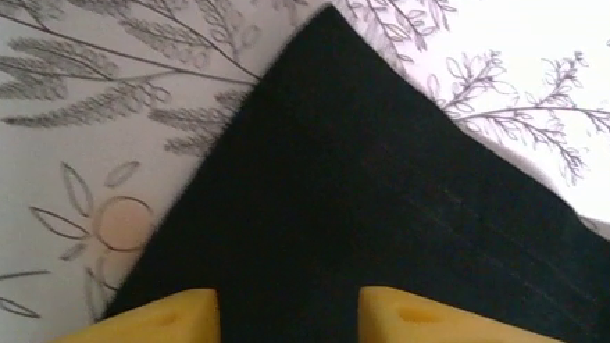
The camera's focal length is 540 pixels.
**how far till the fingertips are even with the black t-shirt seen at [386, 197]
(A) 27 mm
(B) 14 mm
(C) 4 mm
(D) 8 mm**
(A) 27 mm

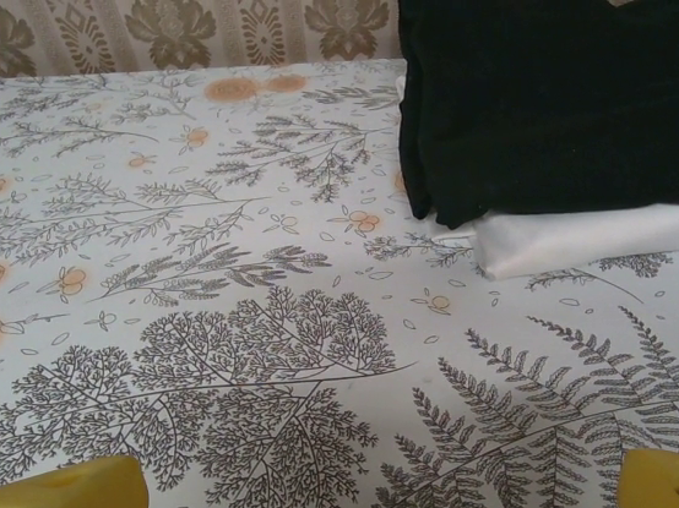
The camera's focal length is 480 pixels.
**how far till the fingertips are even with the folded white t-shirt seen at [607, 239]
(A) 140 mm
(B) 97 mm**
(A) 140 mm

